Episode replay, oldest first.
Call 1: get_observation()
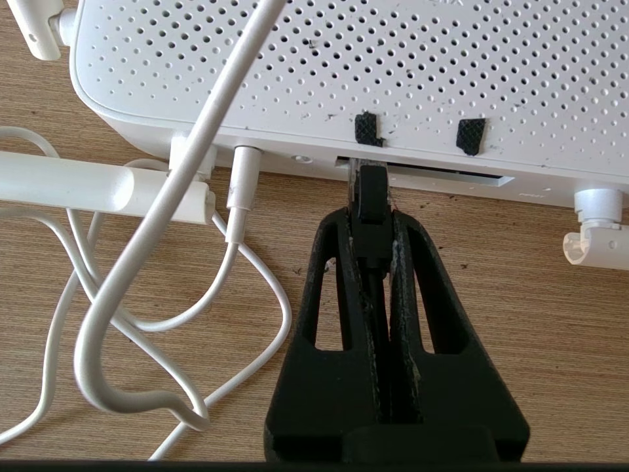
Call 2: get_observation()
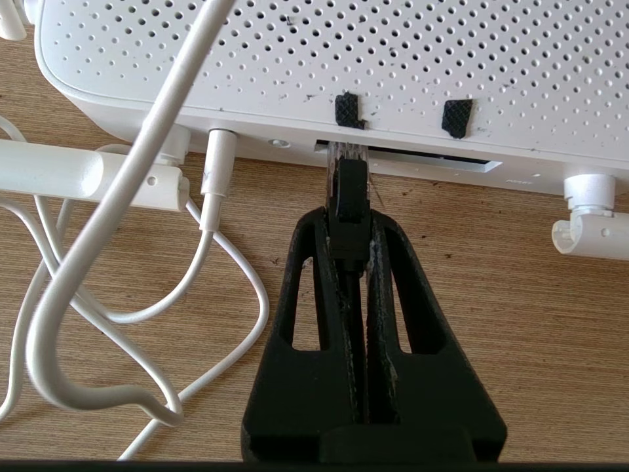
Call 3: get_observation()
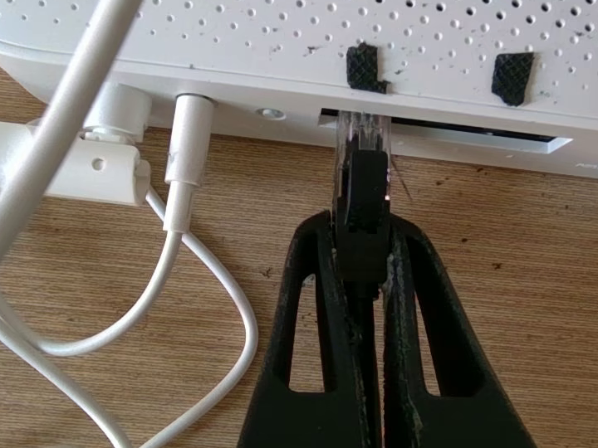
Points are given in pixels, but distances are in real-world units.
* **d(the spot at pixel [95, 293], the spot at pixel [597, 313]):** 0.152 meters
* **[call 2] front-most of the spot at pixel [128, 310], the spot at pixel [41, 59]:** the spot at pixel [41, 59]
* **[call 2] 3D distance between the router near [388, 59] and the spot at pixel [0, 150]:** 0.132 meters
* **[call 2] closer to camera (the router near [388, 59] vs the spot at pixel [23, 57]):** the router near [388, 59]
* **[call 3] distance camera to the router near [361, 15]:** 0.127 meters
